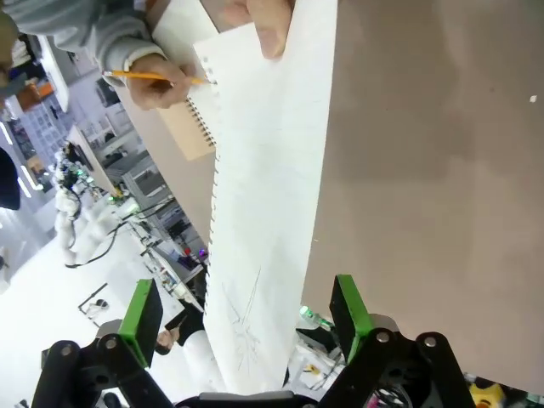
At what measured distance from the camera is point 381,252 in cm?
34.0

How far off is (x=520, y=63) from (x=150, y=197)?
2306mm

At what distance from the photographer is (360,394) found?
7.1 centimetres

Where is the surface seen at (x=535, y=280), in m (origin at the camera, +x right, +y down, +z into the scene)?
(0.234, 0.062, 0.198)

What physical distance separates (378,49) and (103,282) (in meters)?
2.603

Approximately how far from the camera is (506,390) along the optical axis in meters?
0.460

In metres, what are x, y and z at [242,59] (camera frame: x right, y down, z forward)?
(-0.017, -0.087, 0.163)

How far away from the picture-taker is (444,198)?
0.235 metres

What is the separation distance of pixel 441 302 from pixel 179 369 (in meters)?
2.987

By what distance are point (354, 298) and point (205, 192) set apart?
52.2 cm

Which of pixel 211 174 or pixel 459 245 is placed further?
pixel 211 174

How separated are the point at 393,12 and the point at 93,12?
0.444 meters

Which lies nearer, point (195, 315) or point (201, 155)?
point (201, 155)

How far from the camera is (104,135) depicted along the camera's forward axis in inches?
166.53

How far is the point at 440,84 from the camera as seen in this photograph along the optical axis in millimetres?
181

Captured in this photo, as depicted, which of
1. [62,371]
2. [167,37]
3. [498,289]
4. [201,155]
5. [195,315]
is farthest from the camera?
[195,315]

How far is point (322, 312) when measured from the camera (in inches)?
22.38

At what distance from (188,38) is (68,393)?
0.388 m

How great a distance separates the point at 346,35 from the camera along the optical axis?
208mm

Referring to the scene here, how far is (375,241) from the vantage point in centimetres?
33.7

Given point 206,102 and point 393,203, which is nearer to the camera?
point 393,203

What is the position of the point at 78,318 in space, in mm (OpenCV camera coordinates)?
(-1614, 894, 2115)

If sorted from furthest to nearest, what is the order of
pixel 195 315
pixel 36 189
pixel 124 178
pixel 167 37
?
pixel 36 189
pixel 195 315
pixel 124 178
pixel 167 37
